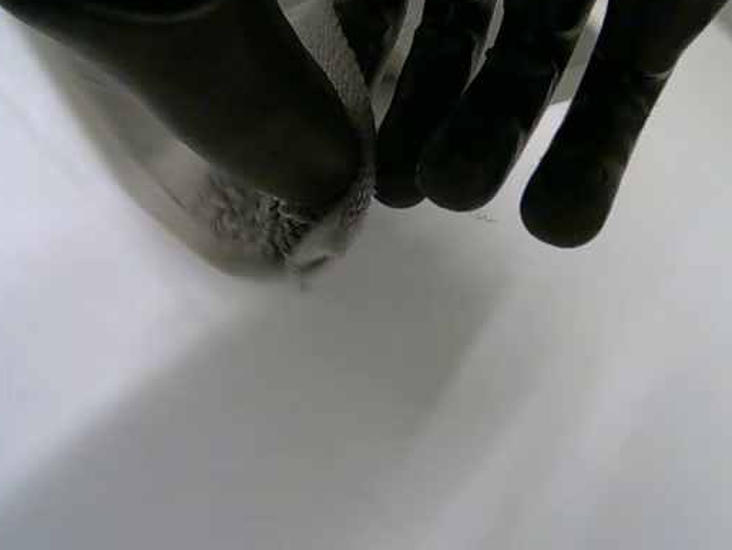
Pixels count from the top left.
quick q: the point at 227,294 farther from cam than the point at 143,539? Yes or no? yes
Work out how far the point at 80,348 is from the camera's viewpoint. roughly 17.8 cm
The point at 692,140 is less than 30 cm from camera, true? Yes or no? no
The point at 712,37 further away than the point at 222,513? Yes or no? yes
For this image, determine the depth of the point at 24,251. roughly 18.5 cm
